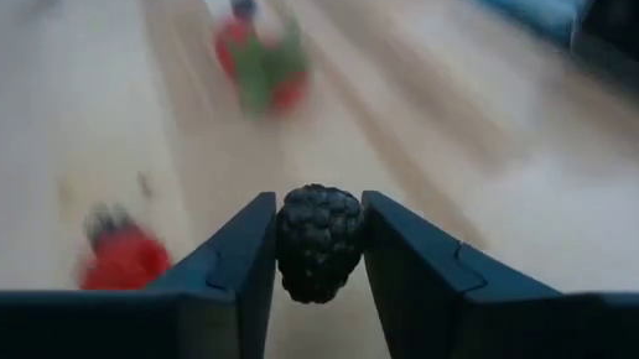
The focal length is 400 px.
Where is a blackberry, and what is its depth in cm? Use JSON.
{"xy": [320, 242], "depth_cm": 9.5}
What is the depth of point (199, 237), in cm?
14.4
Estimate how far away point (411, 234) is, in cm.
7.9
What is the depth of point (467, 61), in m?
0.200
